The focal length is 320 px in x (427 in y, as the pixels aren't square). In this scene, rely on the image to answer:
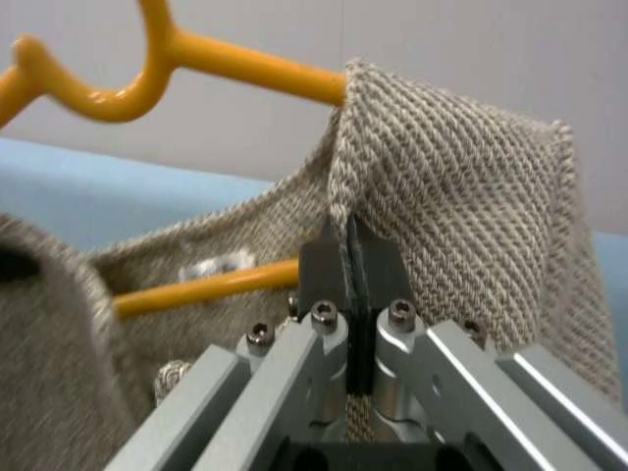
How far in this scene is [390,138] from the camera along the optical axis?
14.0 centimetres

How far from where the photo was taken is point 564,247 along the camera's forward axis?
6.13 inches

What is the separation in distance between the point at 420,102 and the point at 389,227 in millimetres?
44

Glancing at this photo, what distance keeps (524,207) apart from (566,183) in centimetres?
2.5

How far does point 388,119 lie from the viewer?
0.141 m

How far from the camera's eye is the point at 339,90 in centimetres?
13.9

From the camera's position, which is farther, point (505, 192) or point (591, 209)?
point (591, 209)

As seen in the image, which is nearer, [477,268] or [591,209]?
[477,268]

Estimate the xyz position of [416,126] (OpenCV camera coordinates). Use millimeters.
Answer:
(47, -37, 142)

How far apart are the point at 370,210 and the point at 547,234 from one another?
0.088m

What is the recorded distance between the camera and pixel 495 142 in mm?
149

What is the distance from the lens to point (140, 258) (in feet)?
0.668

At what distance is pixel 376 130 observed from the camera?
0.139 m

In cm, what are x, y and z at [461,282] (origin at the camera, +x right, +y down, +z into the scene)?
(6.9, 1.6, 14.7)

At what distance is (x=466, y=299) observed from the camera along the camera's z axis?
146mm

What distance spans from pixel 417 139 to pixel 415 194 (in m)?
0.018

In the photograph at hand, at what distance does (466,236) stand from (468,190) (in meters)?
0.016

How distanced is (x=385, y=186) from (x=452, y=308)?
0.052 meters

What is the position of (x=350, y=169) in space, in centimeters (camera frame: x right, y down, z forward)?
(1.7, -2.2, 13.6)

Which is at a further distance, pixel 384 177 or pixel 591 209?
pixel 591 209

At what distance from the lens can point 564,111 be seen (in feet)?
1.566
